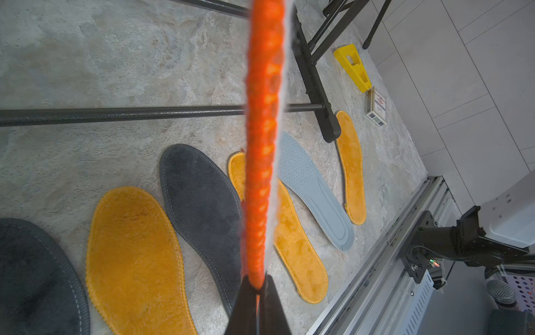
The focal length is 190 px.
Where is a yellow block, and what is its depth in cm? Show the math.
Pixel: (355, 70)
Edge pixels: (341, 46), (371, 87)
Apparent size = √((371 - 341)² + (87 - 46)²) = 51 px
Physical size ≈ 13.0 cm
Depth = focal length × physical size / apparent size = 190 × 13.0 / 51 = 48.4 cm
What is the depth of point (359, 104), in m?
0.493
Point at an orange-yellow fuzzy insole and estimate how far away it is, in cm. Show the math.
Pixel: (348, 144)
Edge pixels: (343, 111), (359, 224)
Apparent size = √((359 - 343)² + (224 - 111)²) = 114 px
Physical size ≈ 24.4 cm
Depth = focal length × physical size / apparent size = 190 × 24.4 / 114 = 40.7 cm
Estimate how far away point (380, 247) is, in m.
0.391
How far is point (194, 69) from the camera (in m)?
0.279
